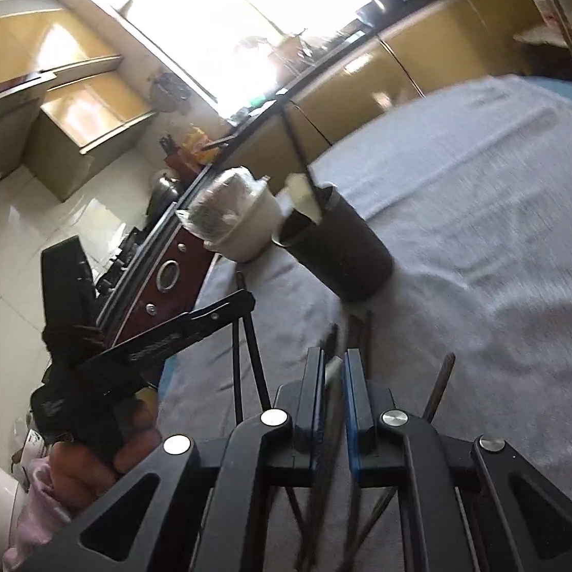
**The dark holder width? (in m)**
I'd estimate 0.072 meters.

